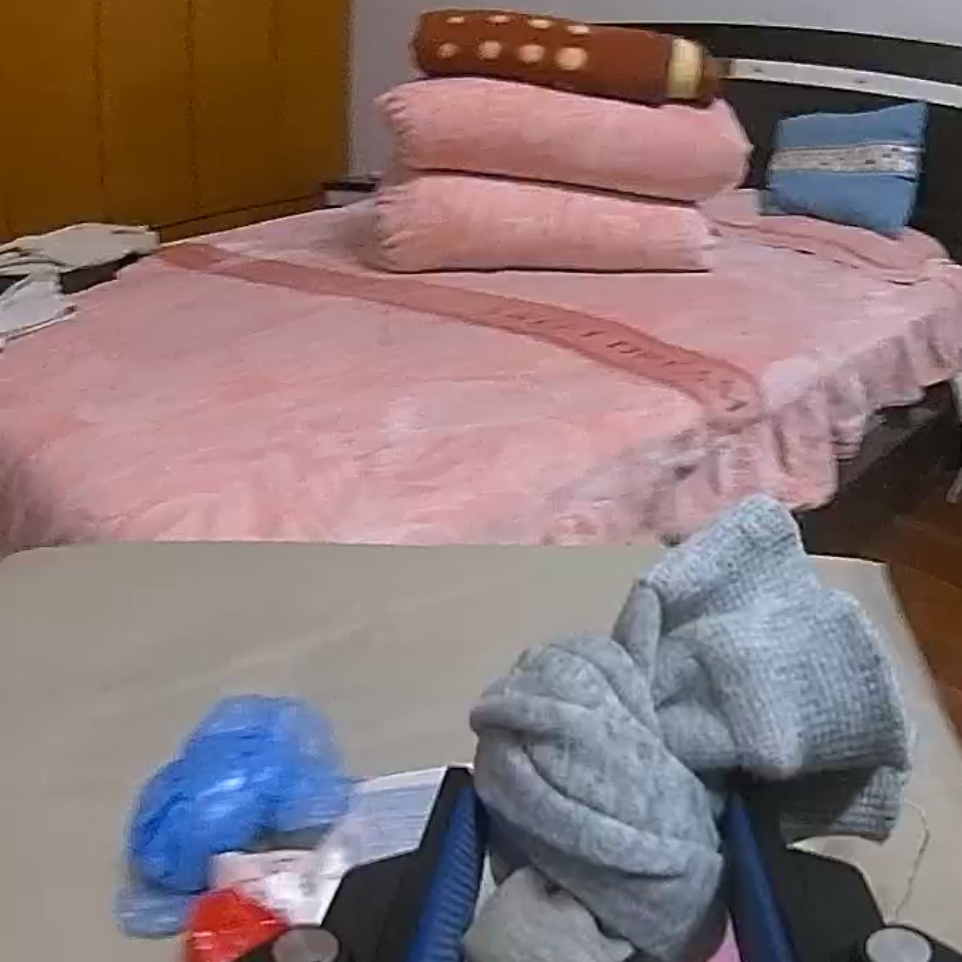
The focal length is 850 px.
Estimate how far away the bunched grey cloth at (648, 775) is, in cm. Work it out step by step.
Physical size: about 6.2 cm
Opposite edges: (490, 880), (873, 628)
Size in the image = sqrt((873 - 490)^2 + (880 - 628)^2) = 458 px
Depth = focal length * physical size / size in the image = 850 * 6.2 / 458 = 11.5 cm
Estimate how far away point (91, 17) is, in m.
2.072
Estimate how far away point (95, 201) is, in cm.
246.0
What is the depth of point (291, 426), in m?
0.779
